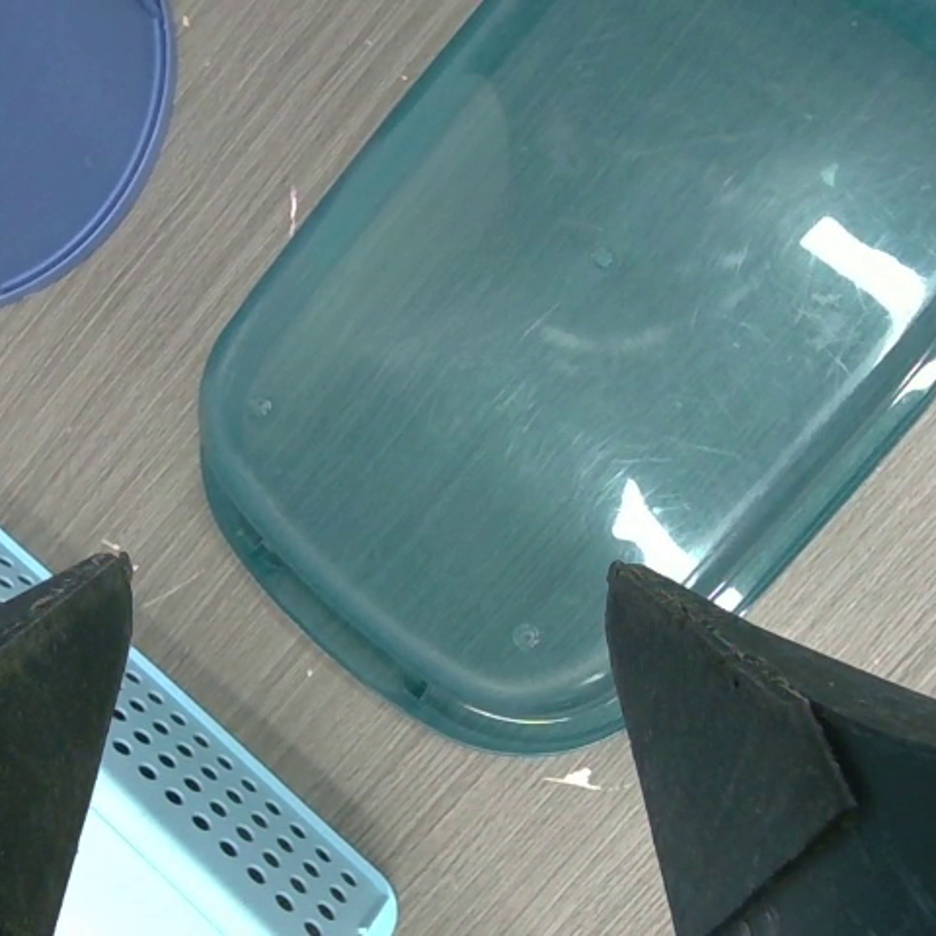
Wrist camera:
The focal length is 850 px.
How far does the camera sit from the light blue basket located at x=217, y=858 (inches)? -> About 12.6 in from the camera.
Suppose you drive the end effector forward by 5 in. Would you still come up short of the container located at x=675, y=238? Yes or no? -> Yes
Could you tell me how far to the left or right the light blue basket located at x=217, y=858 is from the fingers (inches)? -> 2.3 in left, more or less.
